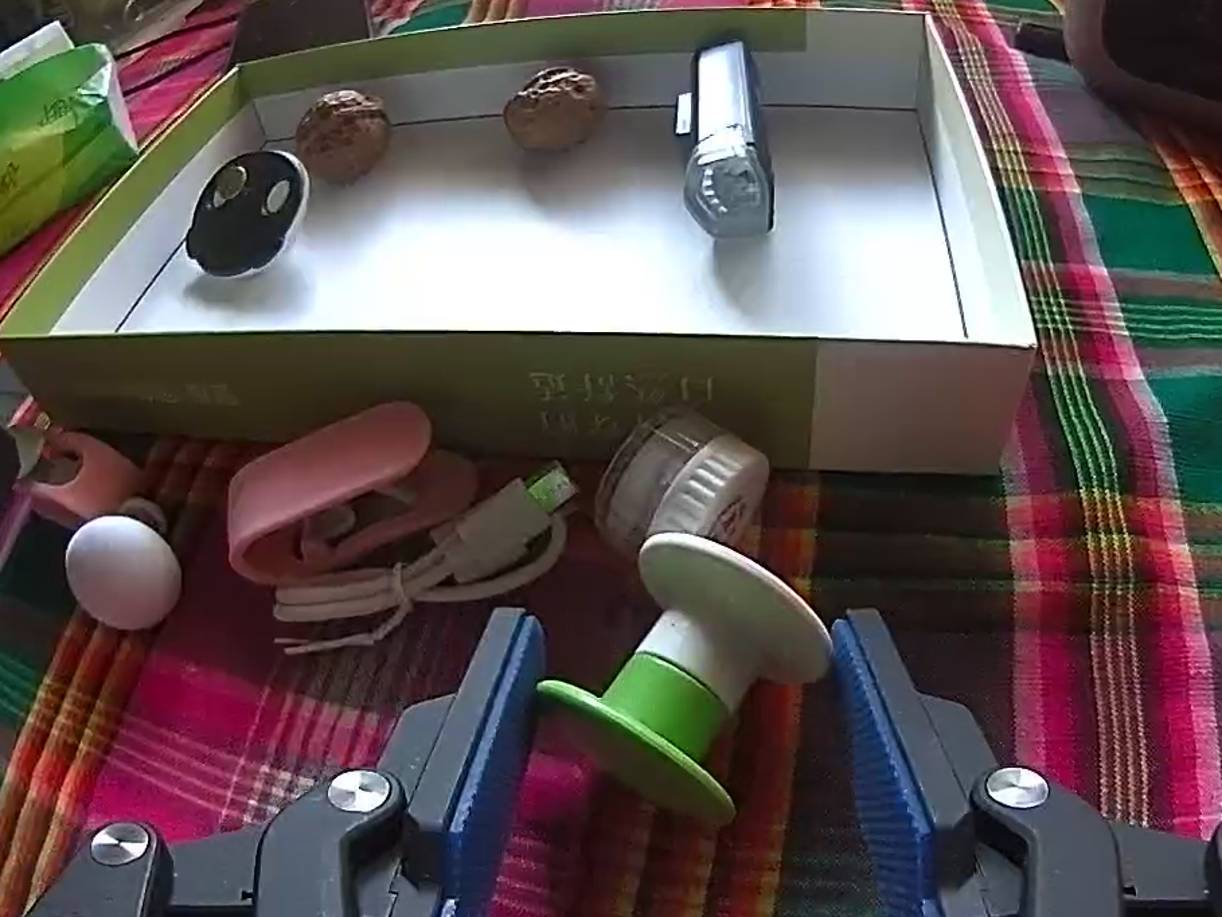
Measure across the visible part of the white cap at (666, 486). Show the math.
Actual span ~ 2.4 cm
Edge pixels: (615, 455), (742, 533)
Span in pixels = sqrt((742 - 615)**2 + (533 - 455)**2) = 149 px
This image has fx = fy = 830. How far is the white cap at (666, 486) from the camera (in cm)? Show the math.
Depth = focal length * actual span / span in pixels = 830 * 2.4 / 149 = 13.4 cm
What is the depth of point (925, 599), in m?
0.139
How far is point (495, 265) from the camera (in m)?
0.209
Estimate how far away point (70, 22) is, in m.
0.420
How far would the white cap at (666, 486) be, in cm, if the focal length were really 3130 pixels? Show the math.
Depth = focal length * actual span / span in pixels = 3130 * 2.4 / 149 = 50.4 cm
